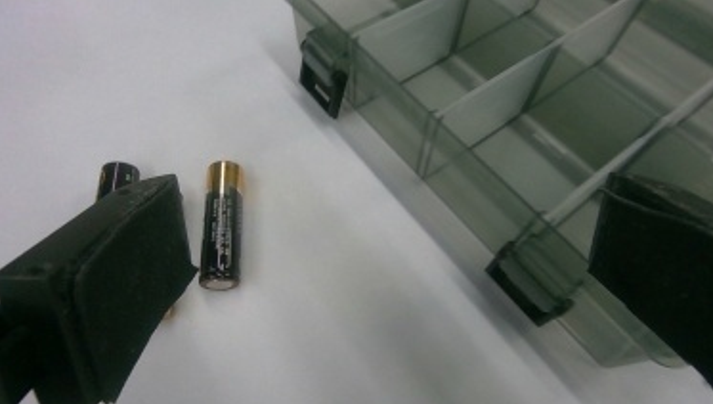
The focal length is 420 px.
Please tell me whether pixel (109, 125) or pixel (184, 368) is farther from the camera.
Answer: pixel (109, 125)
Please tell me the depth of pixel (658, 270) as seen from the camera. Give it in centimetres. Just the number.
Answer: 7.4
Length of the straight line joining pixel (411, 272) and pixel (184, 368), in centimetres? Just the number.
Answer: 8.6
